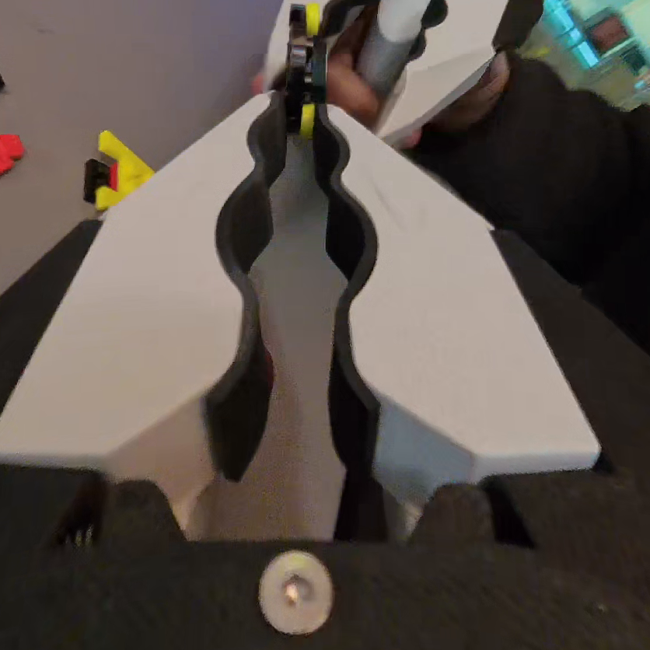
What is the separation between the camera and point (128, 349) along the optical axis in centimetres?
7.8

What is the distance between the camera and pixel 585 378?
3.03 inches

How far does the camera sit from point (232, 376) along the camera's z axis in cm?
7.6

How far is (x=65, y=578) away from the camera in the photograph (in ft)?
0.188

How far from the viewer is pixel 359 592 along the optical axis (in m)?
0.058

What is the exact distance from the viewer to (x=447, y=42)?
0.625 feet

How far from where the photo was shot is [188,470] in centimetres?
7.4

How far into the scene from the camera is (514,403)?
0.245 feet
